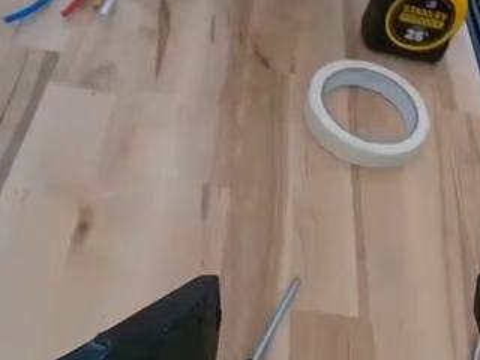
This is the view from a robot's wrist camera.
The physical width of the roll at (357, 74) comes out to 9.5 cm.
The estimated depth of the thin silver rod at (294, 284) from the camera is 30.1 cm.
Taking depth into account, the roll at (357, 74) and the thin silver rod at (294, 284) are 19.8 cm apart.
